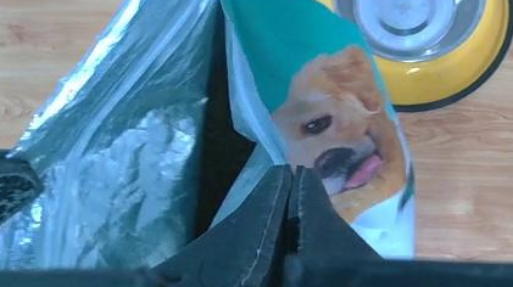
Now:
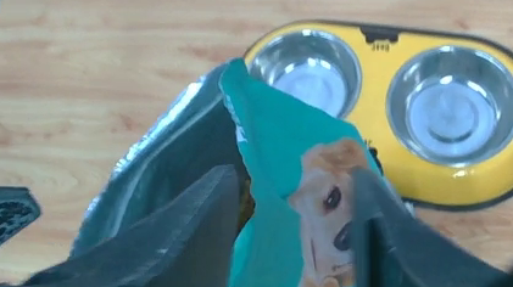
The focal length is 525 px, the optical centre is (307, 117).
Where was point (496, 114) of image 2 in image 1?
[455, 0]
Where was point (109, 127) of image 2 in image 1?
out of view
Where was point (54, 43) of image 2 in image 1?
out of view
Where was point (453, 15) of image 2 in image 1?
out of view
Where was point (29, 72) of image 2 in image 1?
out of view
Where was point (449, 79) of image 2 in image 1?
out of view
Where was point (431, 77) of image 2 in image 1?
out of view
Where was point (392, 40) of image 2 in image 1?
out of view
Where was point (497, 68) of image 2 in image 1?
out of view
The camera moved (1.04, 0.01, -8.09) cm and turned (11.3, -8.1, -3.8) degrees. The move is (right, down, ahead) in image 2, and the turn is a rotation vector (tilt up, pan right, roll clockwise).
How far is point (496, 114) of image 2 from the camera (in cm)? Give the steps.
Match in image 1: (455, 0)
Lens distortion: small
With the camera's turn undone = (455, 0) rotated by (-11.3, 8.1, 3.8) degrees = (539, 115)
Disparity in x = 539 − 496 = 43 px
Pixels from centre = 539 − 307 = 232 px
Depth = (focal length × move right − pixels from centre × move ahead) ÷ disparity = (525 × 1.04 − 232 × (-8.09)) ÷ 43 = (546 − (-1876.88)) ÷ 43 = 2422.88 ÷ 43 = 56.3 cm
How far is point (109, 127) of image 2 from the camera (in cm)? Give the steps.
Match in image 1: out of view, so can't triangulate
Depth ≈ 68.2 cm
